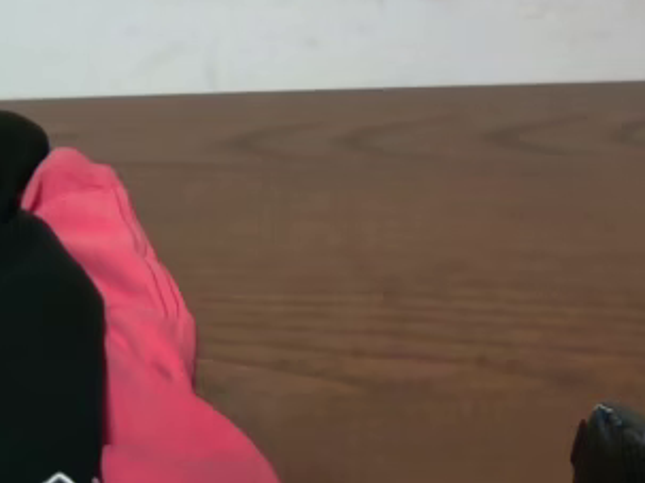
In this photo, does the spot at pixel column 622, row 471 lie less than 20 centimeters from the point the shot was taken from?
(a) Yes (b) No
(a) Yes
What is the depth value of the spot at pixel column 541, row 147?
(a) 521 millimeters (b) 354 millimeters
(a) 521 millimeters
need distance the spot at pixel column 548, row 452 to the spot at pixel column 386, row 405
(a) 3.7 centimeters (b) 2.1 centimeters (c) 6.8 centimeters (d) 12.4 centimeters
(c) 6.8 centimeters
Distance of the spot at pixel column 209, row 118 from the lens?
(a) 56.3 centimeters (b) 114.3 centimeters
(a) 56.3 centimeters
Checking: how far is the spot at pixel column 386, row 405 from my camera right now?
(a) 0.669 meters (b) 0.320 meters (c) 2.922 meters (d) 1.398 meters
(b) 0.320 meters
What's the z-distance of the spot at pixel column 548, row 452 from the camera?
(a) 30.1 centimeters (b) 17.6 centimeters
(a) 30.1 centimeters
